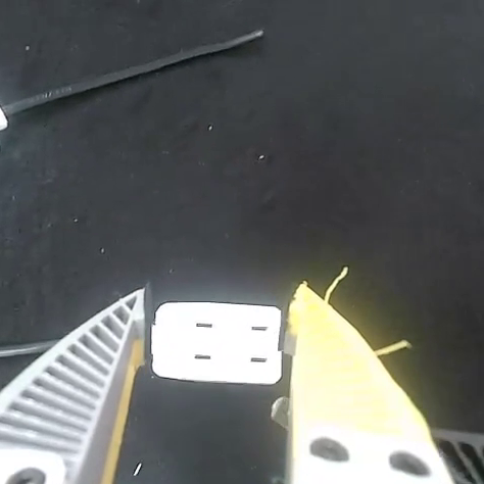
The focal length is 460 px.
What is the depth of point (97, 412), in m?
0.083
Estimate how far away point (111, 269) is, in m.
0.198
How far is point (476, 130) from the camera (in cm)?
26.3
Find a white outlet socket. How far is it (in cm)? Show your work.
Position in the image: (215, 344)
Edge pixels: (215, 382), (218, 302)
Span in the image = √((218 − 215)² + (382 − 302)²) = 80 px
Physical span ≈ 3.0 cm
Depth = focal length × physical span ÷ span in the image = 460 × 3.0 ÷ 80 = 17.2 cm
